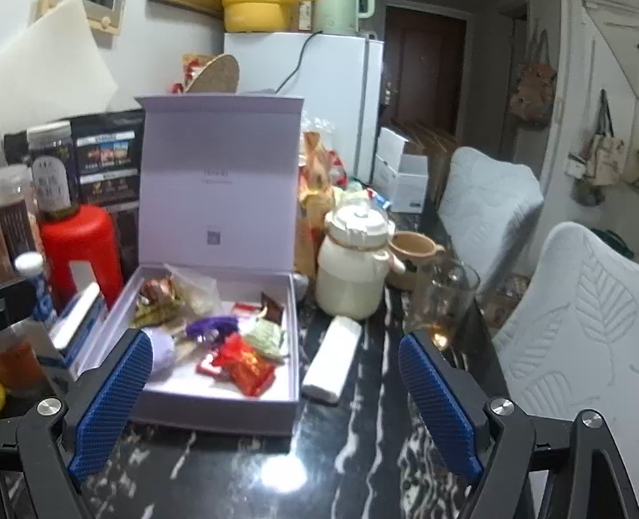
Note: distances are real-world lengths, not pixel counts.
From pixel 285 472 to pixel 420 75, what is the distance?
396.3 cm

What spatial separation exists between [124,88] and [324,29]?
631mm

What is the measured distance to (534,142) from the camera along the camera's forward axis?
187.9cm

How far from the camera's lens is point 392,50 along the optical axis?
3.304 m

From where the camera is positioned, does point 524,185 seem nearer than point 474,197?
Yes

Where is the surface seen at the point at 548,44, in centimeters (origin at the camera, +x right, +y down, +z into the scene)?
(148.2, -126.9, 153.9)

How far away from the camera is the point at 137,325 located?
413 mm

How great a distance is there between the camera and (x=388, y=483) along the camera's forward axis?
11.35 inches

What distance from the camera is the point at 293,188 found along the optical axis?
470 millimetres

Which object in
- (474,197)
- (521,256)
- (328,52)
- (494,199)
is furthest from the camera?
(521,256)

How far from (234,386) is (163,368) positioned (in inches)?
3.31

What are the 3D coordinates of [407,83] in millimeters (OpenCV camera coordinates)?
(1018, -1896, 3449)

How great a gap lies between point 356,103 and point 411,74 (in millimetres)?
2972

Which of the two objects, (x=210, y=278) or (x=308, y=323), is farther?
(x=308, y=323)

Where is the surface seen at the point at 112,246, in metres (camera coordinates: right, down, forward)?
(-0.260, -0.013, 0.391)

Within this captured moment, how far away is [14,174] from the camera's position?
0.826 ft

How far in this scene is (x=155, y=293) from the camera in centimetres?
42.2

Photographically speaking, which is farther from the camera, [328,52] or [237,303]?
[328,52]

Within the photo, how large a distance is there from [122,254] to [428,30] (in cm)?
390.6

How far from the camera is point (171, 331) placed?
1.353ft

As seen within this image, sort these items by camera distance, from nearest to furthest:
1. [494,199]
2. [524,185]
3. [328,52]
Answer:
[524,185]
[494,199]
[328,52]

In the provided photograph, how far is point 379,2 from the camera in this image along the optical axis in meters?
3.032

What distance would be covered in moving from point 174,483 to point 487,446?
0.297 meters
